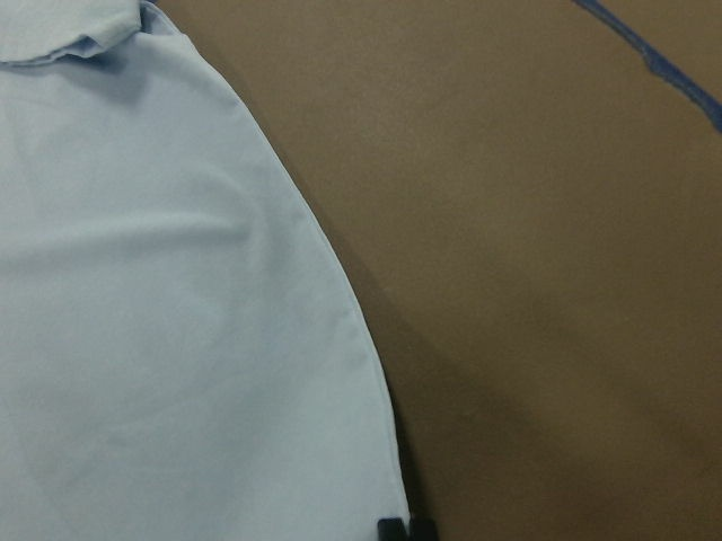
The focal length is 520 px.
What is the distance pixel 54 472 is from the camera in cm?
25.6

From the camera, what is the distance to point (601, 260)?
223 mm

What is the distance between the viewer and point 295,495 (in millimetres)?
223

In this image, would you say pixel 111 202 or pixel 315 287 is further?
pixel 111 202

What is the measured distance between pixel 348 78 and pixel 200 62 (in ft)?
0.315

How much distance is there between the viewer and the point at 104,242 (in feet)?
0.965

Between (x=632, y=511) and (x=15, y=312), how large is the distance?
320 millimetres

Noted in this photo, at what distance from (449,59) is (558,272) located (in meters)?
0.129

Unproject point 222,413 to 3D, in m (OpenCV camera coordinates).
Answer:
(-0.065, 0.067, 0.244)

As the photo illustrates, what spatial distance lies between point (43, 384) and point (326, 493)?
6.53 inches

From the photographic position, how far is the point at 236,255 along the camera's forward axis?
10.61 inches

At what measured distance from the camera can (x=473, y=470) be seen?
0.209m

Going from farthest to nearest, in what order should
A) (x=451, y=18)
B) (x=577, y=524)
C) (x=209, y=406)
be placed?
(x=451, y=18) > (x=209, y=406) > (x=577, y=524)

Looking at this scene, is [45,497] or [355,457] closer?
[355,457]

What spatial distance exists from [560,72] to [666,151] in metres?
0.064

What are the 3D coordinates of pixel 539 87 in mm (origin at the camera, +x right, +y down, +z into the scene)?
(88, -90, 257)

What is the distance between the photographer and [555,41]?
26.3cm

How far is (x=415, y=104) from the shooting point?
0.273 m

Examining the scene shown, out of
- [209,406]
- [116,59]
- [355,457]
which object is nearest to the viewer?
[355,457]

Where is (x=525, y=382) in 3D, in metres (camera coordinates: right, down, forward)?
(0.067, 0.047, 0.215)

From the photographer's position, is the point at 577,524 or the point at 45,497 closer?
the point at 577,524

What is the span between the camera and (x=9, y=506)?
0.256m

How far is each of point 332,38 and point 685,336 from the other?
0.236m
